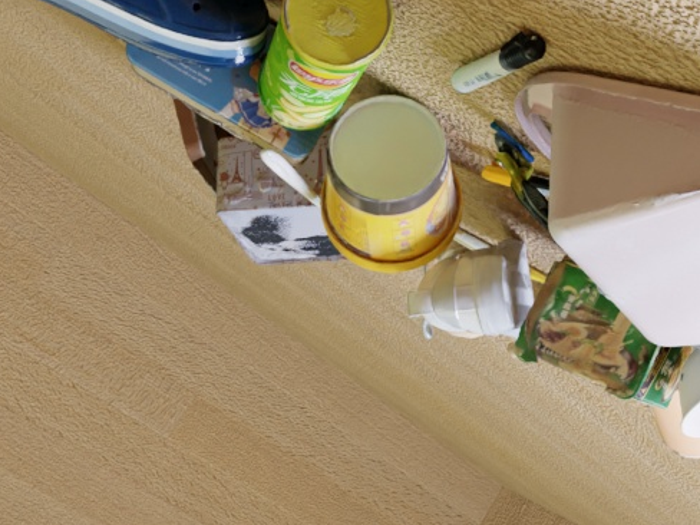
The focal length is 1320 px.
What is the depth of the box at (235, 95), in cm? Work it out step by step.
Opposite edges: (125, 43), (314, 150)
Actual size across the line of sight ≈ 17.4 cm
Size in pixels = sqrt((314 - 125)^2 + (150 - 43)^2) = 217 px
Depth = focal length * actual size / size in pixels = 1320 * 17.4 / 217 = 105.8 cm
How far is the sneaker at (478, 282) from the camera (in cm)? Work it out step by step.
Opposite edges: (408, 301), (534, 300)
Actual size across the line of sight ≈ 10.9 cm
Size in pixels = sqrt((534 - 408)^2 + (301 - 300)^2) = 126 px
Depth = focal length * actual size / size in pixels = 1320 * 10.9 / 126 = 114.2 cm
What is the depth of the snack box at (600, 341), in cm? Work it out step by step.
Opposite edges: (530, 309), (680, 374)
Actual size across the line of sight ≈ 13.2 cm
Size in pixels = sqrt((680 - 530)^2 + (374 - 309)^2) = 163 px
Depth = focal length * actual size / size in pixels = 1320 * 13.2 / 163 = 106.9 cm
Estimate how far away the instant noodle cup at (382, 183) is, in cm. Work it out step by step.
Opposite edges: (391, 94), (391, 272)
Actual size across the line of sight ≈ 14.2 cm
Size in pixels = 272 - 94 = 178 px
Depth = focal length * actual size / size in pixels = 1320 * 14.2 / 178 = 105.3 cm
